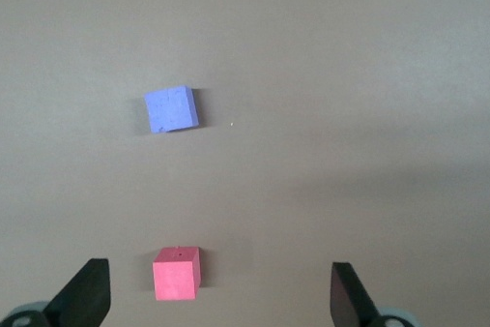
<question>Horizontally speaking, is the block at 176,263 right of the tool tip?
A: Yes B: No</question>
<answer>B</answer>
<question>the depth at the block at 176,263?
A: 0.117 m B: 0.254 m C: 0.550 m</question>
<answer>C</answer>
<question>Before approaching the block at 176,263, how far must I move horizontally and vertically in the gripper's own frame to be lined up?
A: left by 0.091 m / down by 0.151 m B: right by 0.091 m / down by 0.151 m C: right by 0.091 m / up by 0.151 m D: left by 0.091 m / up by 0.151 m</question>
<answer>A</answer>
